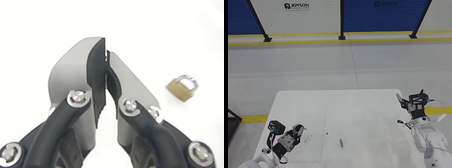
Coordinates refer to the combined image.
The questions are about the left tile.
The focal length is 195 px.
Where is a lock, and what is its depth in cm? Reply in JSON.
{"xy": [182, 88], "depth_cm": 35.2}
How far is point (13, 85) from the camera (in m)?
0.321
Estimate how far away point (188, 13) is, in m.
0.517
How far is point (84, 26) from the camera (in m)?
0.423
